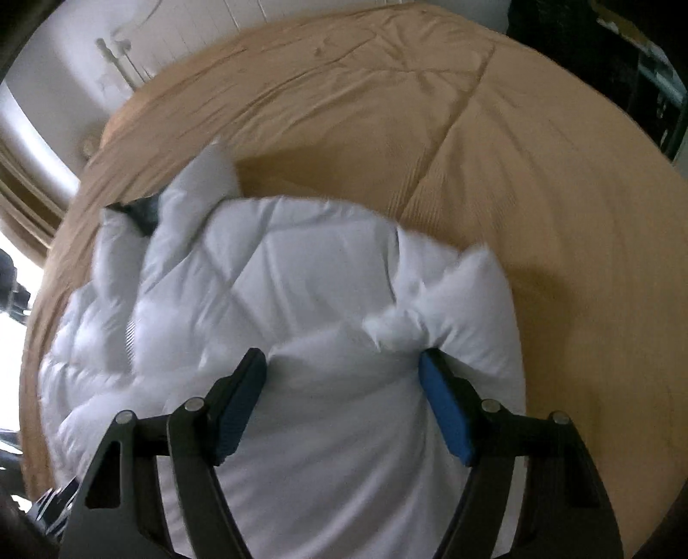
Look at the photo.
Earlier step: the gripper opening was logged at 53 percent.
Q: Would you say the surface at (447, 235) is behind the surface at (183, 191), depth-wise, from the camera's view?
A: No.
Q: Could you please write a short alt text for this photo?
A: A gripper's view of a white puffer garment spread on a tan-covered bed.
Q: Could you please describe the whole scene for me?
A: A white quilted puffer garment lies on a bed covered with a tan, wrinkled sheet. Two dark gripper fingers with blue inner pads reach in from the bottom of the view and touch or hover near the fabric. A pale headboard and a bit of curtain can be seen toward the upper left.
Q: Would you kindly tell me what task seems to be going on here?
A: The gripper appears to be handling a puffy white garment on a bed, possibly to fold or arrange it.
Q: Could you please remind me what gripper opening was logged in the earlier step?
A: The gripper opening was logged at 53 percent.
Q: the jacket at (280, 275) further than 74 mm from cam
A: Yes.
